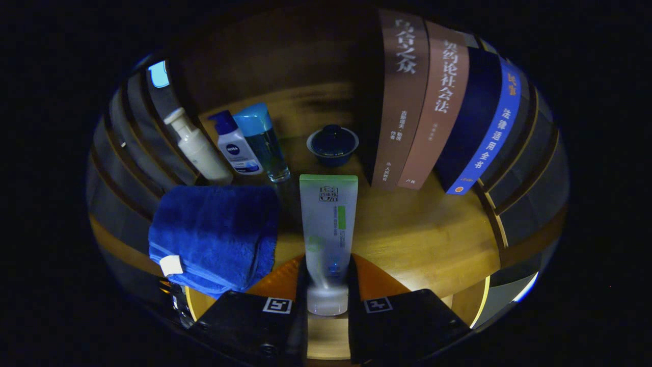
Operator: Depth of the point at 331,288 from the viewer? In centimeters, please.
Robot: Approximately 10.9cm
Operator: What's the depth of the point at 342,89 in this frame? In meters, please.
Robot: Approximately 0.233m
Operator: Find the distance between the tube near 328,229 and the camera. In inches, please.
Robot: Approximately 3.9in
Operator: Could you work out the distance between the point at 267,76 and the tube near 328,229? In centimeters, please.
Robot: Approximately 28.4cm
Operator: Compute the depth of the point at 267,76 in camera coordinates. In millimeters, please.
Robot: Approximately 198mm
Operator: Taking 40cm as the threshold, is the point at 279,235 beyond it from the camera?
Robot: No
